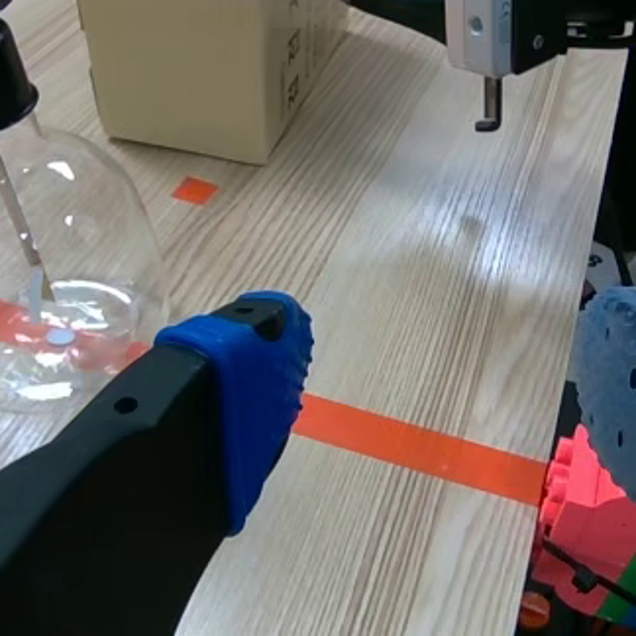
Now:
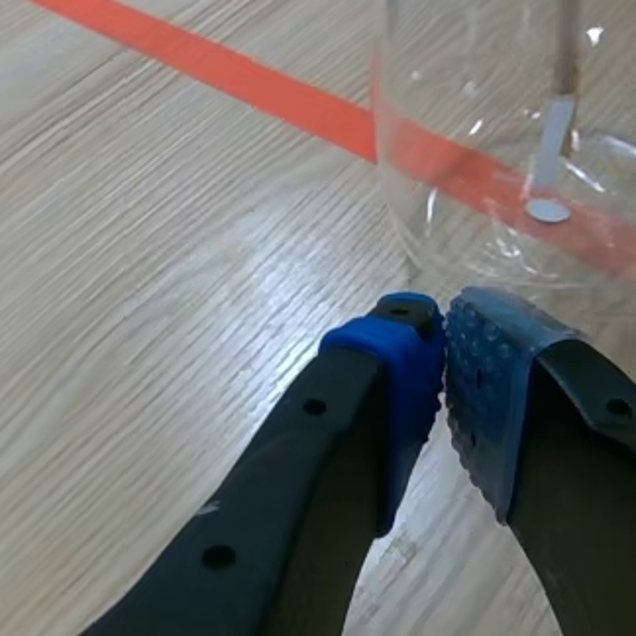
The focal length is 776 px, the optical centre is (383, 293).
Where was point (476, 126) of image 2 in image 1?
[8, 284]
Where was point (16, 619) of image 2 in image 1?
out of view
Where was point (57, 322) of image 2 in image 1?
out of view
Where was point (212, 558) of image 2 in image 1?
on the gripper
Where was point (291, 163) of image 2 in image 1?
out of view
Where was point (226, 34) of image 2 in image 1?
out of view
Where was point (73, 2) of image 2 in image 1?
out of view
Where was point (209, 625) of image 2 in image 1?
on the gripper
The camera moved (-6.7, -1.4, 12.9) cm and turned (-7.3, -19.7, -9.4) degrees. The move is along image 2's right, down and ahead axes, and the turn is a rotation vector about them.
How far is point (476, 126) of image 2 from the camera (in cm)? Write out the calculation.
In image 1: (8, 284)
Lens distortion: small
Corrected for the turn = (8, 284) rotated by (7.3, 19.7, 9.4) degrees = (310, 154)
Parallax in x = 310 - 476 = -166 px
Pixels from centre = 310 - 383 = -73 px
Depth = (focal length * move right - pixels from centre * move ahead) / parallax = (776 * (-6.7) - (-73) * 12.9) / (-166) = (-5199.2 - (-941.7)) / (-166) = -4257.5 / (-166) = 25.6 cm
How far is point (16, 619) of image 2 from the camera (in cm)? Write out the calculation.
In image 1: out of view, so can't triangulate
Depth: about 17.6 cm
